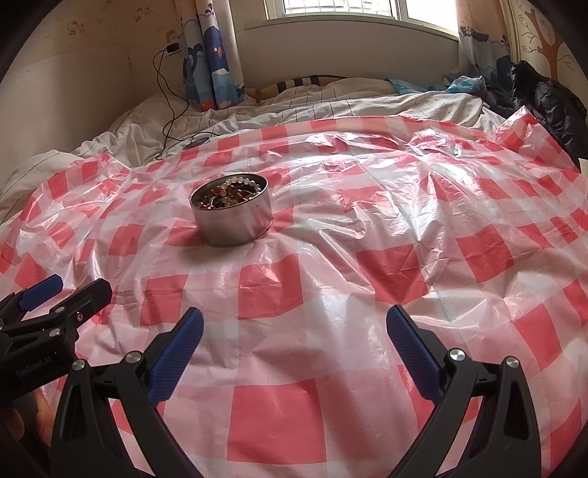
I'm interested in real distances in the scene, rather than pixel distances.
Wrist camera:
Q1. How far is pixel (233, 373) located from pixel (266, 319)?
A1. approx 4.8 centimetres

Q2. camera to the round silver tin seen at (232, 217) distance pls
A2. The depth is 22.9 centimetres.

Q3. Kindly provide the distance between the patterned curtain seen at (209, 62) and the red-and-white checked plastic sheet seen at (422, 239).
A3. 92.3 centimetres or so.

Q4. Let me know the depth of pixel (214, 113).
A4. 70.0 centimetres, roughly.

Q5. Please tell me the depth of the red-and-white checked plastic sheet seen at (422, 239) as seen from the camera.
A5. About 19.2 centimetres from the camera.

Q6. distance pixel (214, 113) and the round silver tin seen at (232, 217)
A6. 70.4 centimetres or so.

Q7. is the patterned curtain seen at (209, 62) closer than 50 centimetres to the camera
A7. No.

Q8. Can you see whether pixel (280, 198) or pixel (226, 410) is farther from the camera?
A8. Pixel (280, 198), I'd say.

